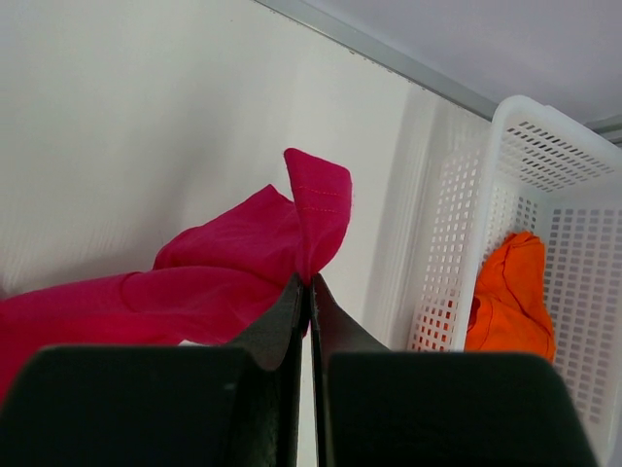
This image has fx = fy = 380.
What is the true 3D distance from the spot at <137, 138> to the spot at <451, 374>?
About 13.0 inches.

Tell me the distance from the viewpoint to the spot at <243, 26>.
About 13.6 inches.

Depth reading at the spot at <365, 195>?
About 15.6 inches.

